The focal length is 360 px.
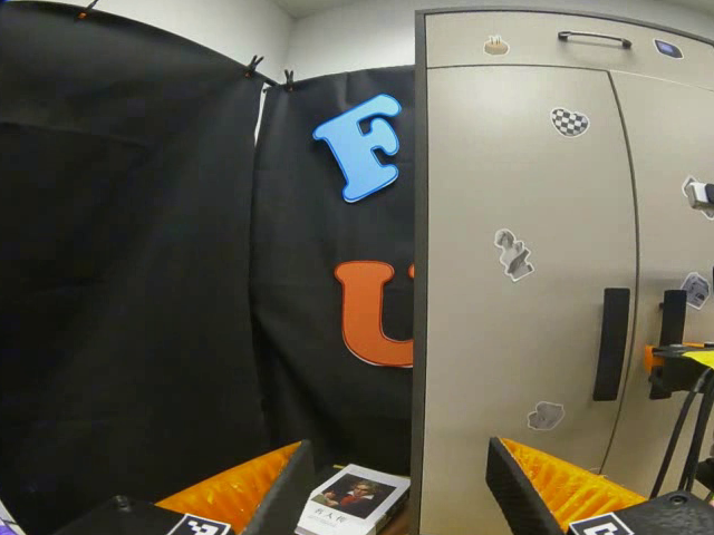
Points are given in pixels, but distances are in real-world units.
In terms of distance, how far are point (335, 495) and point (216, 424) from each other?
1.558 feet

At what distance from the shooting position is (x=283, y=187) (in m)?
1.041

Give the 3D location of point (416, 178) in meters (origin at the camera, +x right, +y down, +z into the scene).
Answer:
(0.068, -0.120, 0.408)

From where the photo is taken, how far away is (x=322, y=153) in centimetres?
101.6

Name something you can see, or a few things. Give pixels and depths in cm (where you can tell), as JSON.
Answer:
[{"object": "handle", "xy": [591, 39]}, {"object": "beige shoe cabinet", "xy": [524, 219], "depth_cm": 36.5}]

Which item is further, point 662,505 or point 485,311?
point 485,311

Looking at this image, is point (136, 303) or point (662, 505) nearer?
point (662, 505)

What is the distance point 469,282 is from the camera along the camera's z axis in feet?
1.269

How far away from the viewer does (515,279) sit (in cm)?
36.8

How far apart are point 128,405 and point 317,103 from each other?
108.8 cm

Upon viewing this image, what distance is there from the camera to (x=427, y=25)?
406 mm

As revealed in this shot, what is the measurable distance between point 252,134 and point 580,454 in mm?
1174

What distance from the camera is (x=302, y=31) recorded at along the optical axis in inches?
52.78

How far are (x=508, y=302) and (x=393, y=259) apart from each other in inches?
22.63

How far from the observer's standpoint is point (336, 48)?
122.1 centimetres

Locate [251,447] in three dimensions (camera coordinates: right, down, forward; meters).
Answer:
(-0.345, 0.611, 0.932)

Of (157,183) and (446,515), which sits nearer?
(446,515)

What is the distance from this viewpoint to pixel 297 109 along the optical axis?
41.46 inches
